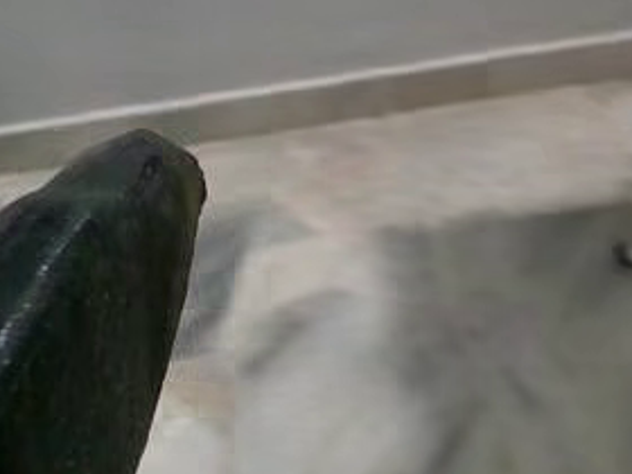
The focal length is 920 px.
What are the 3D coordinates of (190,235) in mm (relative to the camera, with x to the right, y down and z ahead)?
(-14, -1, 105)

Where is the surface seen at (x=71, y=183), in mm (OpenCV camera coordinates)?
(-22, -5, 86)

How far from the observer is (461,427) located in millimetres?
1087

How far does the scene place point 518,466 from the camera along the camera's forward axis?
1038 millimetres

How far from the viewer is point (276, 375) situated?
1193 millimetres

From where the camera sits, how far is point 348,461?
108.3 cm

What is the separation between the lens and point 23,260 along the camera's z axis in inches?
2.93

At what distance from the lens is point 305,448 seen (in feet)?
3.631

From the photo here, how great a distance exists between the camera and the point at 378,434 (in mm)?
1101

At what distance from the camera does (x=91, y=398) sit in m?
0.078

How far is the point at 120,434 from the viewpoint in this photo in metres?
0.085
